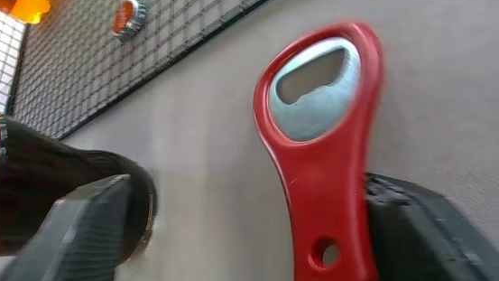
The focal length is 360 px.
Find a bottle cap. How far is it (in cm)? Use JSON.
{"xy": [128, 17], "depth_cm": 21.8}
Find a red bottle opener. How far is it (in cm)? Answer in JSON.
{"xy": [318, 162], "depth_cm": 9.5}
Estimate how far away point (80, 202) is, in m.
0.076
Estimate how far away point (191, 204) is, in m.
0.156
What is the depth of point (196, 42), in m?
0.177
